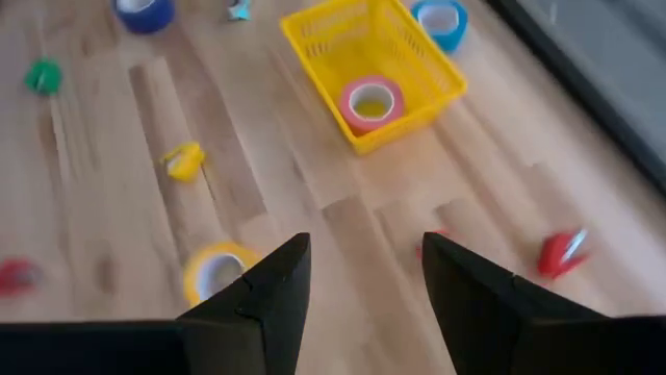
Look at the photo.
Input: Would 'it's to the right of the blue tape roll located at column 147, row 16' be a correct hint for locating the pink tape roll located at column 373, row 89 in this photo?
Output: Yes
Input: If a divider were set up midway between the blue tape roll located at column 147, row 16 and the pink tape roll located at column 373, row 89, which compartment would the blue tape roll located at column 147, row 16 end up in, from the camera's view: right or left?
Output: Left
